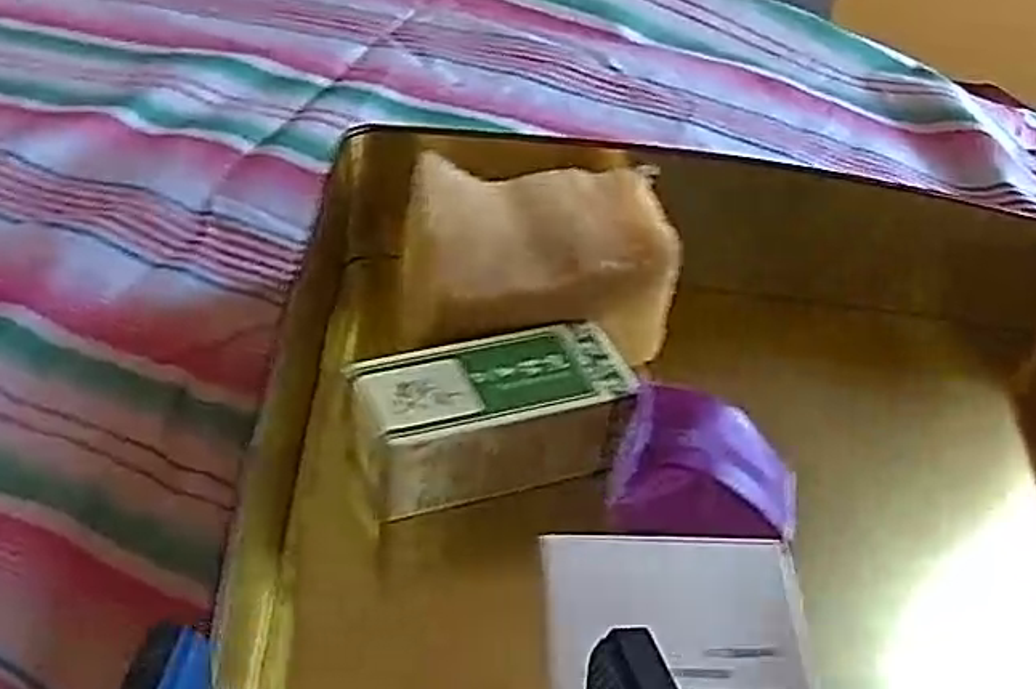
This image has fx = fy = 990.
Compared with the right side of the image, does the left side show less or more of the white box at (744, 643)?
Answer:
Less.
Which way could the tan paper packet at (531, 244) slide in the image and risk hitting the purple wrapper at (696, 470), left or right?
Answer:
Right.
